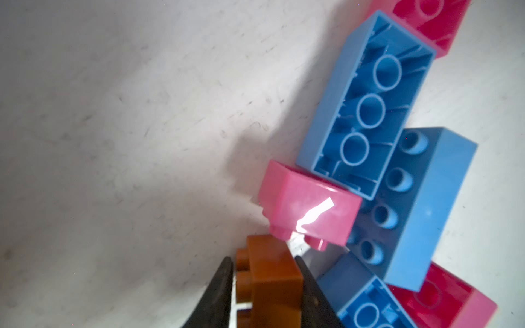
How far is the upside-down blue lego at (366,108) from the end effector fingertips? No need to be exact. 9 centimetres
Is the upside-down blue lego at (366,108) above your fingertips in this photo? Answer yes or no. yes
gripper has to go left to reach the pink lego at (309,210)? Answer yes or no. no
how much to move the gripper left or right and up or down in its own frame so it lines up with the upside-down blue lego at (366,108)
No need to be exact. 5 centimetres right, 7 centimetres up
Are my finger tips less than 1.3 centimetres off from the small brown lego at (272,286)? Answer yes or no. no
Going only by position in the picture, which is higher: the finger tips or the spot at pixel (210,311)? the finger tips
